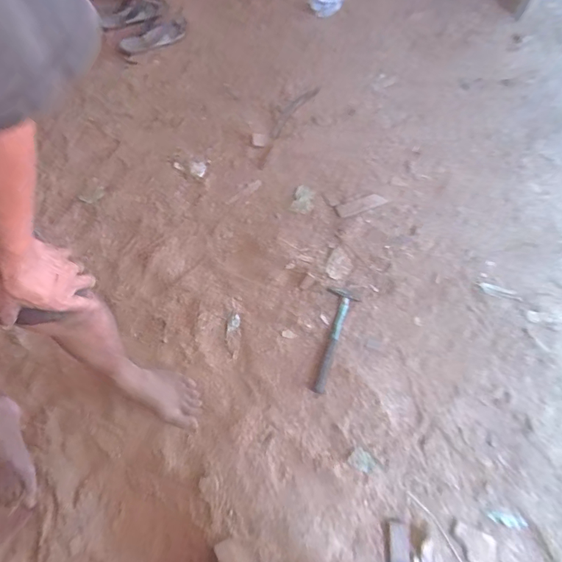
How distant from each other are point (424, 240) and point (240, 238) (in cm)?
47.7

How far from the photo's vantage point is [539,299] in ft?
3.32

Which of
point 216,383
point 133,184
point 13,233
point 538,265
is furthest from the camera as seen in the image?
point 133,184

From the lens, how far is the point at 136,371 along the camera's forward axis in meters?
0.94

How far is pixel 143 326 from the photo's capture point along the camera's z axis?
1008 mm

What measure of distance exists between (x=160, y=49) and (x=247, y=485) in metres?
1.34

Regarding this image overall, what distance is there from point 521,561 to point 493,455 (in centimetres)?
18.4

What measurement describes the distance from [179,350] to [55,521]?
1.386 feet

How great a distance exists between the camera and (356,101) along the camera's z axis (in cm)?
132.1

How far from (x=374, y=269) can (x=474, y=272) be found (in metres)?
0.25

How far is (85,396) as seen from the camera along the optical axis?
97.5 cm

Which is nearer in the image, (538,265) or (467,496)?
(467,496)

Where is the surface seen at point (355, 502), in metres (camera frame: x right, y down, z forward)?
(0.150, 0.447, 0.847)

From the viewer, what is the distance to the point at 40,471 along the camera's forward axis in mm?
920

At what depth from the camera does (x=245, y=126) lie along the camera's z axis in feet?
4.15

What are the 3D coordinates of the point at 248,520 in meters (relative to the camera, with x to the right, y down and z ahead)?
(-0.065, 0.479, 0.840)

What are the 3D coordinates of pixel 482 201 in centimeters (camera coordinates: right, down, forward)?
(55.6, -22.1, 116.1)

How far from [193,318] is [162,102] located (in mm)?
726

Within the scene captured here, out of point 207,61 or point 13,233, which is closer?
point 13,233

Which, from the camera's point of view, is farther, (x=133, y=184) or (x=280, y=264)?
(x=133, y=184)

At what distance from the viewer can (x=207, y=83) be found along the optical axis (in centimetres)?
133.8

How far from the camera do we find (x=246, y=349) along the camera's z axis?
0.98 m

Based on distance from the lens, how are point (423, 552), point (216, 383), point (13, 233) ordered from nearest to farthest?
1. point (13, 233)
2. point (423, 552)
3. point (216, 383)
